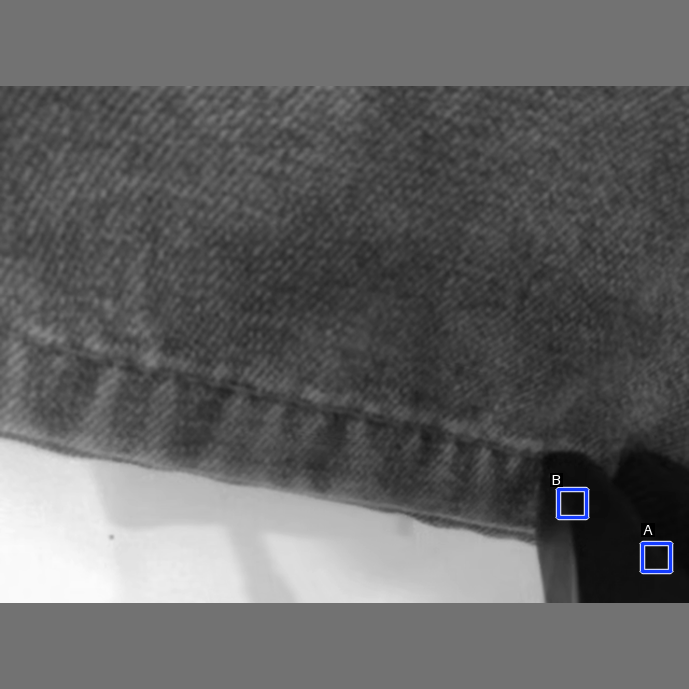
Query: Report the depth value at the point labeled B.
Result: 106 mm
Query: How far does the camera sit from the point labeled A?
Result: 90 mm
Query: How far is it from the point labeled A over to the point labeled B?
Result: 18 mm
